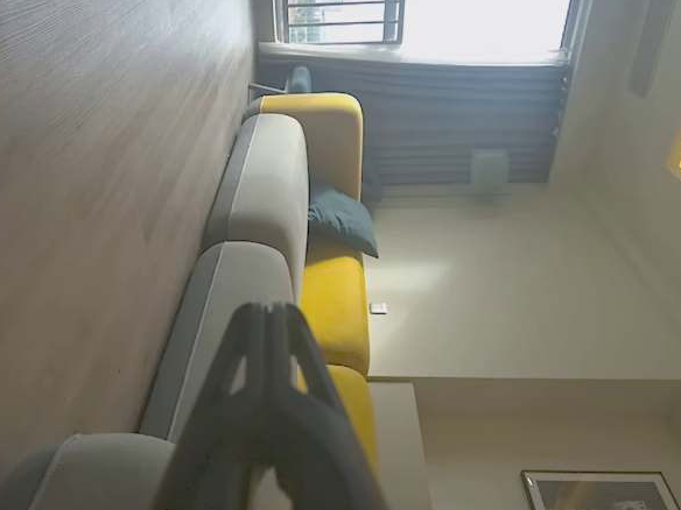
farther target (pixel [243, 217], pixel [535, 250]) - pixel [535, 250]
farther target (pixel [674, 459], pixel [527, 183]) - pixel [527, 183]
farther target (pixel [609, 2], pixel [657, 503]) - pixel [609, 2]
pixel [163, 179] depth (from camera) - 5.3 feet
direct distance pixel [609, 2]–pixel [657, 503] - 9.2 feet
